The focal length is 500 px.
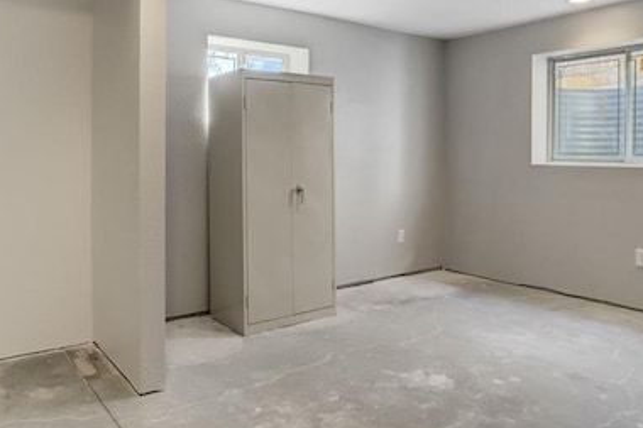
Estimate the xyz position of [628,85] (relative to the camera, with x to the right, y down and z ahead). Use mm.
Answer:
(2337, -1021, 4105)

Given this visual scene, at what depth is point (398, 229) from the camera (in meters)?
4.86

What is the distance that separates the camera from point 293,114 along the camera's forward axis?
3.36 m

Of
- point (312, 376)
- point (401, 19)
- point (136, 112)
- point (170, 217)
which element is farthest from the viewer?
point (401, 19)

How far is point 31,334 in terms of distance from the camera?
2.74 m

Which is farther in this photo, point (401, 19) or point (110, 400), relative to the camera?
point (401, 19)

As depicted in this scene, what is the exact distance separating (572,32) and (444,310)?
244cm

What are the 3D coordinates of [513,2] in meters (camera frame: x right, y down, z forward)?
(1.40, -1.59, 3.75)

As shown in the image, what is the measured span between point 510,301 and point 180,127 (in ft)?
9.39

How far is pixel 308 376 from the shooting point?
2.70 m

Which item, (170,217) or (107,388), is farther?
(170,217)

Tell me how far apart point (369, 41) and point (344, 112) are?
0.72 m

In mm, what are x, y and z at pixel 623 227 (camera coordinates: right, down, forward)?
(2215, 68, 4089)

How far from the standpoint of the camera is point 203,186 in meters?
3.52

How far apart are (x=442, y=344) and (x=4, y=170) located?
2.74 meters

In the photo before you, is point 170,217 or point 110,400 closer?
point 110,400

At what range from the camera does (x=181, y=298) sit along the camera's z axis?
3492mm

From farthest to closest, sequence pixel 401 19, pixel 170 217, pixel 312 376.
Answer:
pixel 401 19, pixel 170 217, pixel 312 376

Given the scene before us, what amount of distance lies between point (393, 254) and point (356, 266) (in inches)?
18.7

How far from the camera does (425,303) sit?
13.3ft

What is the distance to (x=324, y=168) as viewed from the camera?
11.8 ft

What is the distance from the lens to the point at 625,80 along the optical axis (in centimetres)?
412

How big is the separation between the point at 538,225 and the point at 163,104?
3491 mm
